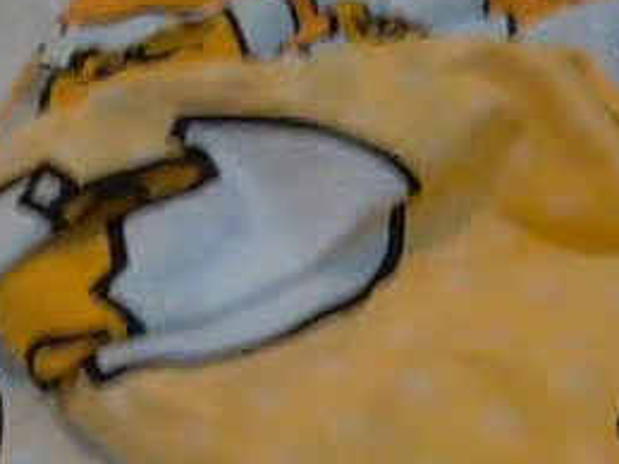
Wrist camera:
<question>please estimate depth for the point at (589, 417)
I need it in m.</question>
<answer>0.270 meters</answer>
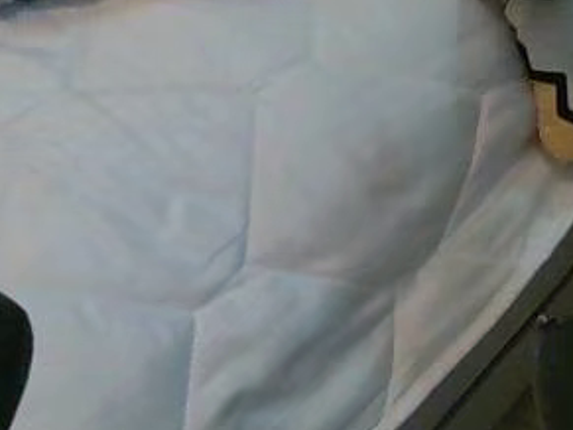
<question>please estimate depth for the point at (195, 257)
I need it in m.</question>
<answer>0.369 meters</answer>
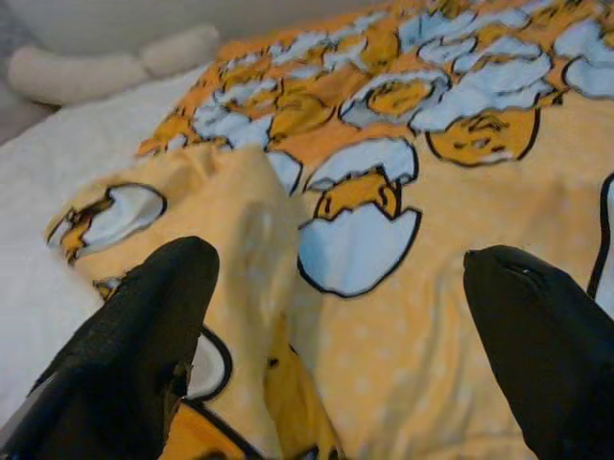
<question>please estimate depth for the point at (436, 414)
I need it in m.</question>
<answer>0.259 meters</answer>
